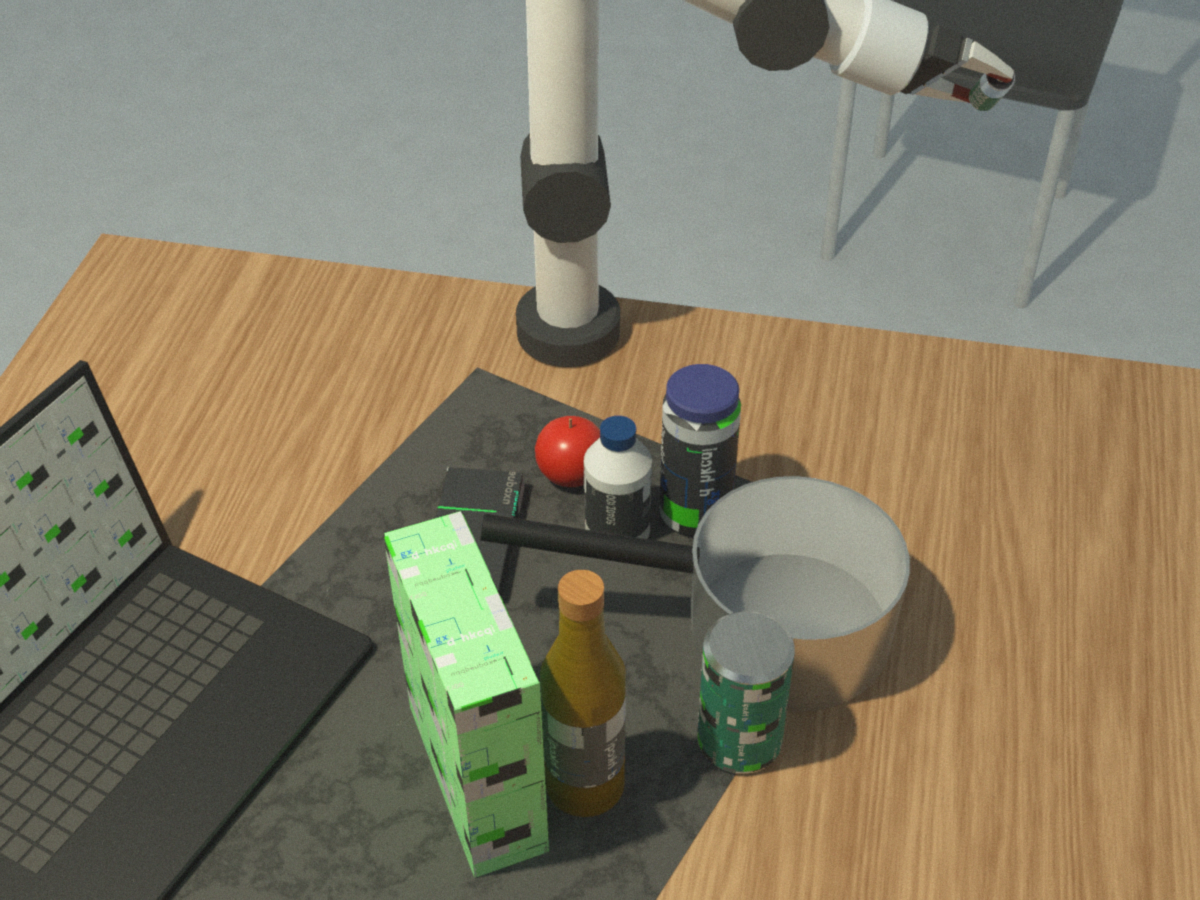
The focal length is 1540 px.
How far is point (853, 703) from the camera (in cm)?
122.6
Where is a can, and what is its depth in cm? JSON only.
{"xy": [744, 691], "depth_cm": 110.1}
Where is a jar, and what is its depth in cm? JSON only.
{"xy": [698, 443], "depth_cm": 126.5}
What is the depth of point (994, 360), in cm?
151.5
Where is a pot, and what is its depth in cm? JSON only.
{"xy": [774, 570], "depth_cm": 131.8}
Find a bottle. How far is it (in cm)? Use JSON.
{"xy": [583, 704], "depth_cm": 105.4}
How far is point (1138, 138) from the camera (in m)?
3.31
